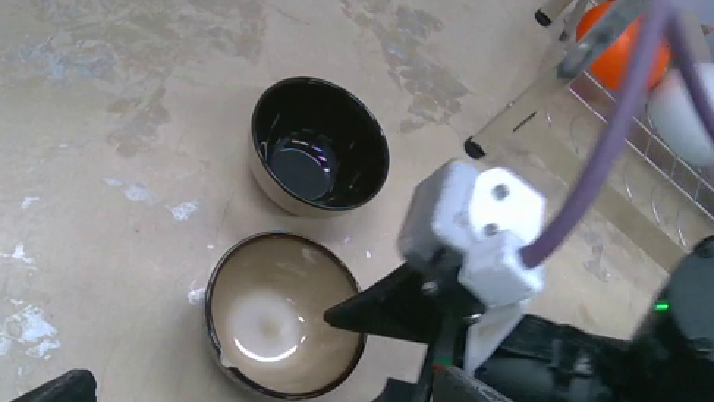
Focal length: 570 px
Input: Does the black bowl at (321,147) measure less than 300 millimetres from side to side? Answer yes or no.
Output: Yes
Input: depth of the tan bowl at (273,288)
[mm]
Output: Around 415 millimetres
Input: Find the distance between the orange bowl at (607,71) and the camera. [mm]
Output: Around 603 millimetres
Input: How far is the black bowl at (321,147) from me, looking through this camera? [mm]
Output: Around 473 millimetres
